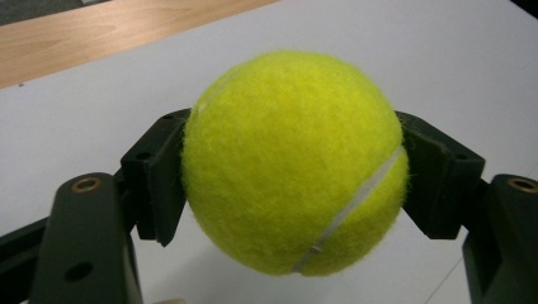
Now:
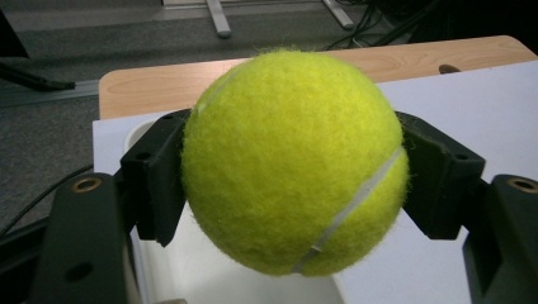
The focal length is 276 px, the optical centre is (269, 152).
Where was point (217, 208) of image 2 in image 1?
on the gripper
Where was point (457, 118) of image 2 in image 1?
[319, 49]
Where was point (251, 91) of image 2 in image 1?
moved
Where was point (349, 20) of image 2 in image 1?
out of view
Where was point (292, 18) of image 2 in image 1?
out of view
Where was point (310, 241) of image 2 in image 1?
moved
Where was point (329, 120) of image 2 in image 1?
moved
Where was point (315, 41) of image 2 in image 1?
out of view
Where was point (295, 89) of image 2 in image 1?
moved
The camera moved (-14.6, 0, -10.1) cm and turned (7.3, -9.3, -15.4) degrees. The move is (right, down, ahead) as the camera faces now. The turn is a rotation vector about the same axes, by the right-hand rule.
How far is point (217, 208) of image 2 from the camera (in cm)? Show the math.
Match in image 1: it moves with the camera, so can't triangulate
Depth ≈ 7.9 cm
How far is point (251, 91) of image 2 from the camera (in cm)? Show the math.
Match in image 1: it moved, so can't triangulate
Depth ≈ 7.5 cm
